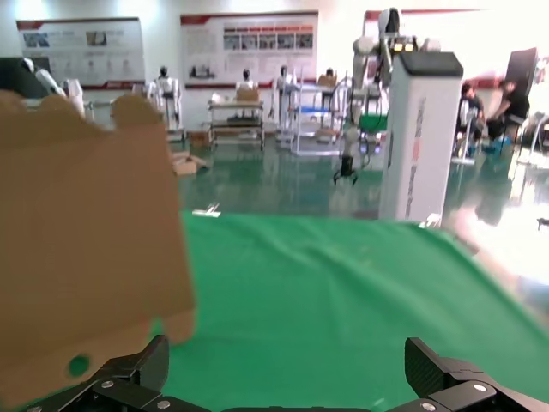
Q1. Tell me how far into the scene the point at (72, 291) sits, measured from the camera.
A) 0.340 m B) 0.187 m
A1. A

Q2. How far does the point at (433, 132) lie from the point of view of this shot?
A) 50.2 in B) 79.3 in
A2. A

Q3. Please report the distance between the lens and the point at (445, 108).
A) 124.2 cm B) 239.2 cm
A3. A

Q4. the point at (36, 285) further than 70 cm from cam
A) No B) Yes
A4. A

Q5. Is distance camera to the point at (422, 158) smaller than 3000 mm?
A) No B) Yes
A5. B

